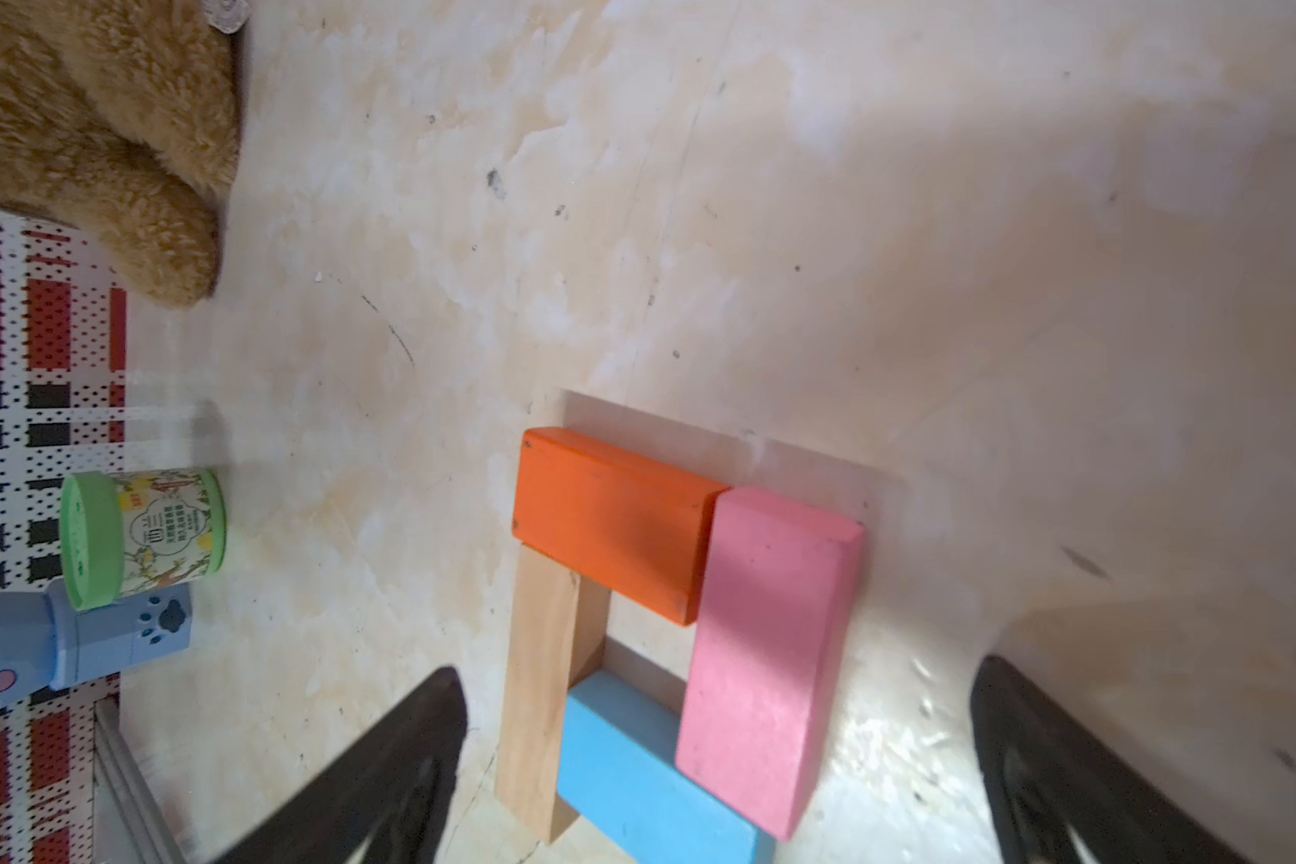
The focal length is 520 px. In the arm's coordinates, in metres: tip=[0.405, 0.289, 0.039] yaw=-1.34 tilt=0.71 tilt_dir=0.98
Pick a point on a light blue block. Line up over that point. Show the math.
Light blue block: at (669, 824)
Going straight down, the gripper lands at: (745, 672)
Error right in the image ~ -0.022 m
Error up in the image ~ -0.039 m
Image right, in the arm's axes = (cos(yaw), sin(yaw)) = (cos(-1.34), sin(-1.34)) = (0.229, -0.973)
Image up, in the arm's axes = (-sin(yaw), cos(yaw)) = (0.973, 0.229)
Move = error right * image right + error up * image up = -0.022 * (0.229, -0.973) + (-0.039) * (0.973, 0.229) = (-0.043, 0.012) m
Goal = tip + move = (0.405, 0.289) + (-0.043, 0.012) = (0.362, 0.301) m
Length of the move = sqrt((-0.043)**2 + 0.012**2) = 0.045 m
Lined up already (within 0.02 m)? 0.045 >= 0.02, so no
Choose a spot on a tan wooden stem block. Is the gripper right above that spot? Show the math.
Tan wooden stem block: at (557, 635)
Going straight down, the gripper lands at: (745, 672)
Error right in the image ~ -0.059 m
Error up in the image ~ -0.005 m (as if seen from straight overhead; perspective puts the point's pixel above the landing spot)
Image right, in the arm's axes = (cos(yaw), sin(yaw)) = (cos(-1.34), sin(-1.34)) = (0.229, -0.973)
Image up, in the arm's axes = (-sin(yaw), cos(yaw)) = (0.973, 0.229)
Move = error right * image right + error up * image up = -0.059 * (0.229, -0.973) + (-0.005) * (0.973, 0.229) = (-0.018, 0.056) m
Goal = tip + move = (0.405, 0.289) + (-0.018, 0.056) = (0.387, 0.345) m
Length of the move = sqrt((-0.018)**2 + 0.056**2) = 0.059 m
Lined up (within 0.02 m)? 0.059 >= 0.02, so no
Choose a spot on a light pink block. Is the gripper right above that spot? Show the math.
Light pink block: at (782, 548)
Going straight down, the gripper lands at: (745, 672)
Error right in the image ~ 0.009 m
Error up in the image ~ 0.026 m
Image right, in the arm's axes = (cos(yaw), sin(yaw)) = (cos(-1.34), sin(-1.34)) = (0.229, -0.973)
Image up, in the arm's axes = (-sin(yaw), cos(yaw)) = (0.973, 0.229)
Move = error right * image right + error up * image up = 0.009 * (0.229, -0.973) + 0.026 * (0.973, 0.229) = (0.027, -0.003) m
Goal = tip + move = (0.405, 0.289) + (0.027, -0.003) = (0.432, 0.286) m
Length of the move = sqrt(0.027**2 + (-0.003)**2) = 0.027 m
Lined up (within 0.02 m)? 0.027 >= 0.02, so no
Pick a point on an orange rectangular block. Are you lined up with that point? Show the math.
Orange rectangular block: at (613, 510)
Going straight down, the gripper lands at: (745, 672)
Error right in the image ~ -0.035 m
Error up in the image ~ 0.029 m
Image right, in the arm's axes = (cos(yaw), sin(yaw)) = (cos(-1.34), sin(-1.34)) = (0.229, -0.973)
Image up, in the arm's axes = (-sin(yaw), cos(yaw)) = (0.973, 0.229)
Move = error right * image right + error up * image up = -0.035 * (0.229, -0.973) + 0.029 * (0.973, 0.229) = (0.020, 0.041) m
Goal = tip + move = (0.405, 0.289) + (0.020, 0.041) = (0.425, 0.330) m
Length of the move = sqrt(0.020**2 + 0.041**2) = 0.046 m
Lined up (within 0.02 m)? 0.046 >= 0.02, so no
